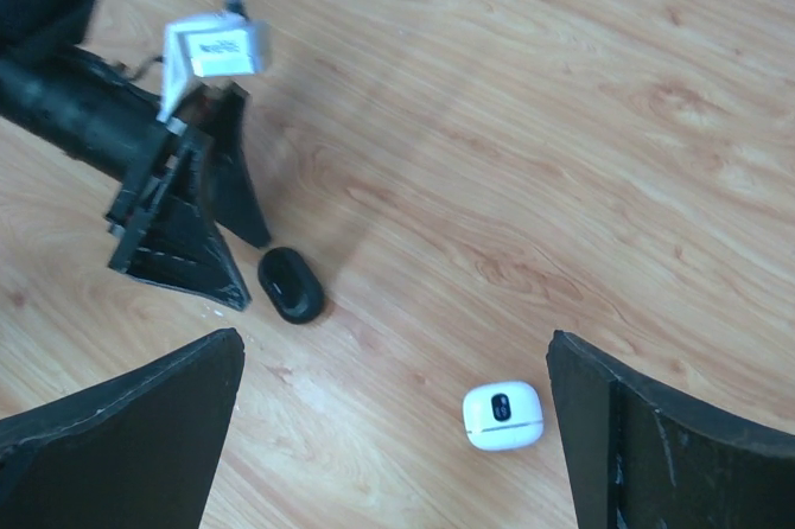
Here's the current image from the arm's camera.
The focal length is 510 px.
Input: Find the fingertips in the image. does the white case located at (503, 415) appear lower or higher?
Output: lower
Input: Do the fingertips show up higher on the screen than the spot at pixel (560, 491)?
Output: yes
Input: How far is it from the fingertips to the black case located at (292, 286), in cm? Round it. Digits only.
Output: 26
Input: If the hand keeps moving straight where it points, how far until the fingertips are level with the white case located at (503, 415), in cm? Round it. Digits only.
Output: 7
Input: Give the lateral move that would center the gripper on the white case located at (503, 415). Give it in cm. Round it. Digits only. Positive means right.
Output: 7
